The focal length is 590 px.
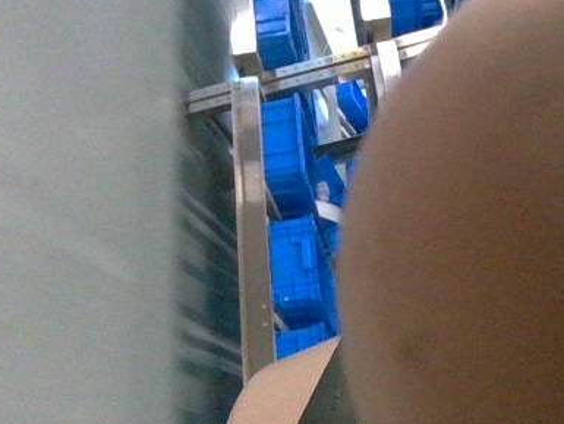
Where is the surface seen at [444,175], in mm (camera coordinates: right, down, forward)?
(15, -3, 54)

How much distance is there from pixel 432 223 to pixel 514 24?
2.1 cm

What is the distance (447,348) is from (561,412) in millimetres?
11

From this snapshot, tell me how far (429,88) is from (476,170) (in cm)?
1.1

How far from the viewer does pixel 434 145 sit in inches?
2.18

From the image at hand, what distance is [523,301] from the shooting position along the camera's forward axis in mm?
48

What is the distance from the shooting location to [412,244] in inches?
2.20

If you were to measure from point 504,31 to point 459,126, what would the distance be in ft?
0.03

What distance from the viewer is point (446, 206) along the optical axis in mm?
53

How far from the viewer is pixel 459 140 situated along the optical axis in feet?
0.17

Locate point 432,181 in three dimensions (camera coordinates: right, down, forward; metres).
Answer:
(0.014, -0.003, 0.055)

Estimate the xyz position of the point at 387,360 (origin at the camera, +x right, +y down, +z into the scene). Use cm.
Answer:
(1.0, 1.5, 5.8)

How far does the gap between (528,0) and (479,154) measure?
0.053 feet

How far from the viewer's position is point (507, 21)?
0.177 ft

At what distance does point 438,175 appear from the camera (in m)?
0.05

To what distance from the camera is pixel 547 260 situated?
0.05 meters

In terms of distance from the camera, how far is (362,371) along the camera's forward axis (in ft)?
0.20
